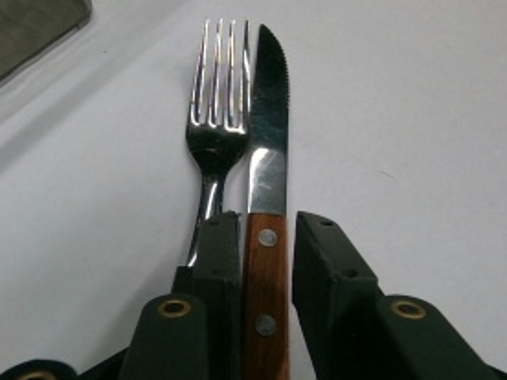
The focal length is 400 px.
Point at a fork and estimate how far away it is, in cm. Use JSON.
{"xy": [219, 114], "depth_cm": 15.6}
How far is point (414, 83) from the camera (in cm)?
17.8
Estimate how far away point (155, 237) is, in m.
0.13
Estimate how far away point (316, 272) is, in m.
0.08
